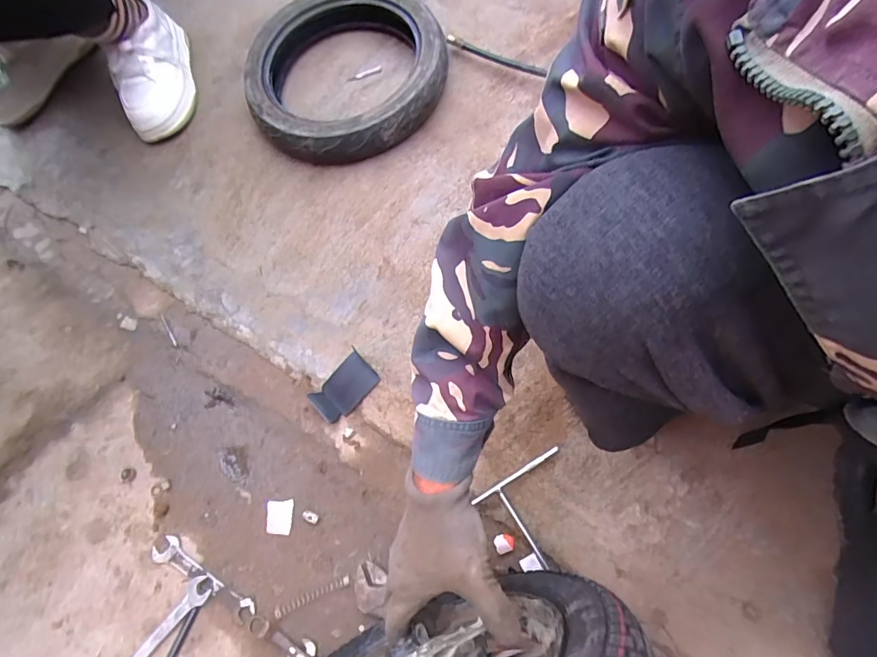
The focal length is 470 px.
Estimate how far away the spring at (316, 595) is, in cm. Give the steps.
Edges: (273, 616), (351, 577)
Physical size across the line of sight ~ 10.9 cm
Size in the image = sqrt((351 - 273)**2 + (616 - 577)**2) = 87 px
Depth = focal length * physical size / size in the image = 470 * 10.9 / 87 = 58.9 cm
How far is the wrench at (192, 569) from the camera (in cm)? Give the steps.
Edges: (155, 543), (256, 609)
Physical size across the line of sight ~ 15.5 cm
Size in the image = sqrt((256 - 155)**2 + (609 - 543)**2) = 121 px
Depth = focal length * physical size / size in the image = 470 * 15.5 / 121 = 60.2 cm
